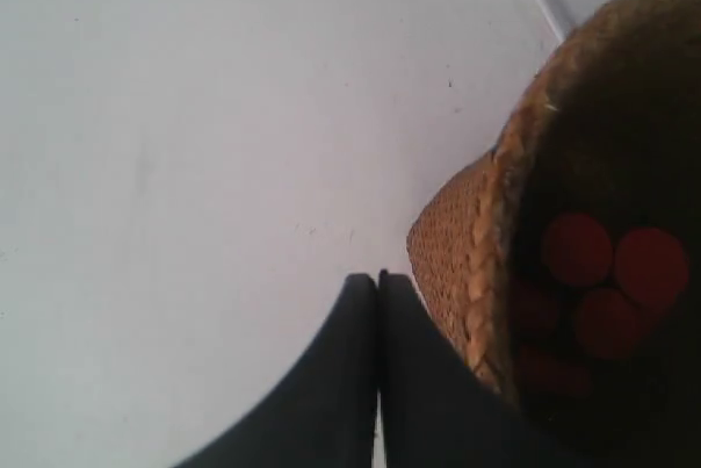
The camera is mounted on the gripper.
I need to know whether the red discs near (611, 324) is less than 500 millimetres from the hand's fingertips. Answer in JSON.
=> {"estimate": true}
